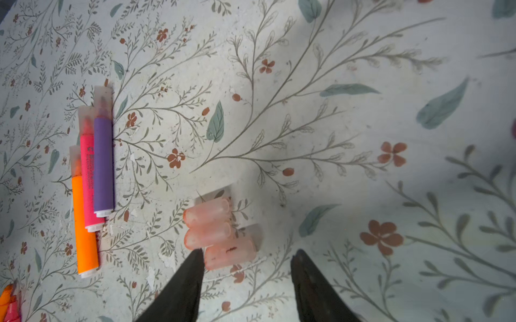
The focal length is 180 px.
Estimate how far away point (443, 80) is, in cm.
10.2
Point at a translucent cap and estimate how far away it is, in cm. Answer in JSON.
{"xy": [103, 96], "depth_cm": 20.0}
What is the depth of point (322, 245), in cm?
11.5
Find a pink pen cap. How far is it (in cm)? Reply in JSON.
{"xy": [233, 252], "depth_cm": 12.3}
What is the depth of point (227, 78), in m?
0.154
